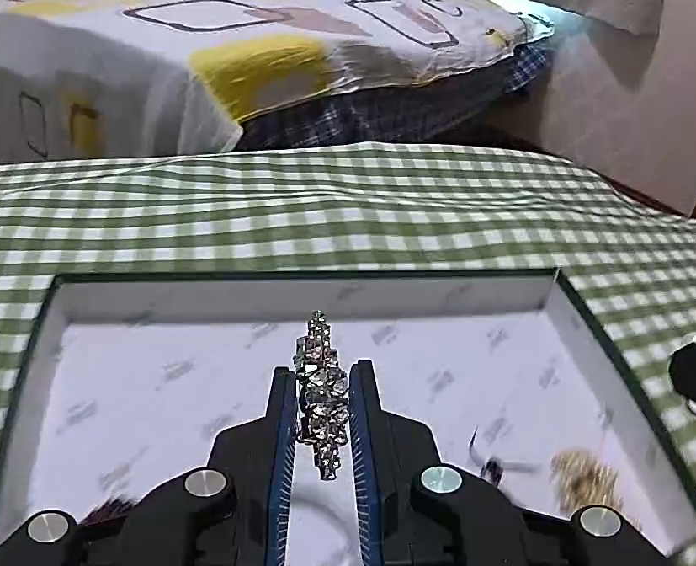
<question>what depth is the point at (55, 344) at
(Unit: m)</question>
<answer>0.262 meters.</answer>
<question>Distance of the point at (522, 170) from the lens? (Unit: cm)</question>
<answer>59.1 centimeters.</answer>
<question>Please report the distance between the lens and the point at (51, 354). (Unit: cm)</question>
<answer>25.5 centimeters.</answer>
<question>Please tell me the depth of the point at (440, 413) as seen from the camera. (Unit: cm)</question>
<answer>28.0 centimeters.</answer>
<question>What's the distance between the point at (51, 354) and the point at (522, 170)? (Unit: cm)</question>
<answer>53.5 centimeters.</answer>
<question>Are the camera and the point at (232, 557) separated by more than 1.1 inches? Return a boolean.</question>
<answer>True</answer>
